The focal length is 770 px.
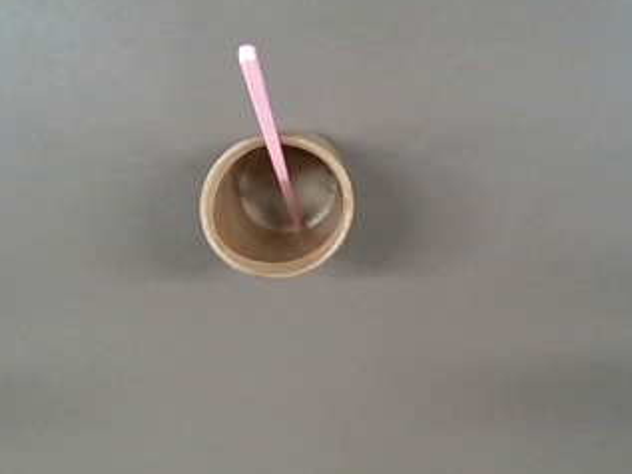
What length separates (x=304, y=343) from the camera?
22.06 inches

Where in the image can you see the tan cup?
[280, 208]

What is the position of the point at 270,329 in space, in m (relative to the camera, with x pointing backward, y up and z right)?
(-0.560, -0.067, -0.033)

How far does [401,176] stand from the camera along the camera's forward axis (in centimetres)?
53.6

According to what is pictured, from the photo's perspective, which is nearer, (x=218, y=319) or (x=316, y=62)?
(x=316, y=62)

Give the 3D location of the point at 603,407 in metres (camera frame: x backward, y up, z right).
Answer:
(-0.561, -0.124, 0.209)

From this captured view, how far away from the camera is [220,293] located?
1.824ft

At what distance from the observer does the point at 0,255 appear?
1.828 ft

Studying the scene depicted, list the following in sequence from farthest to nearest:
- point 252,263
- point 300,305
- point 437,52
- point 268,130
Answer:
point 300,305 → point 437,52 → point 252,263 → point 268,130

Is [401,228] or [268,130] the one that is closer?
[268,130]

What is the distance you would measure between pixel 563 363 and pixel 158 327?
11.59 inches

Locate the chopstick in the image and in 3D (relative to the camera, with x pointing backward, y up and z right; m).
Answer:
(274, 142), at (-0.396, 0.048, -0.022)

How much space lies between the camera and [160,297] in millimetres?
558

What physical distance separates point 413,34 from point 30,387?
378 millimetres

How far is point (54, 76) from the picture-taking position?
533mm

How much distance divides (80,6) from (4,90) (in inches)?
3.14

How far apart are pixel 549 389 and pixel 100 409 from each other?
332 mm

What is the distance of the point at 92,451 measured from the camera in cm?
58.2

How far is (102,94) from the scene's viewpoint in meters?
0.53
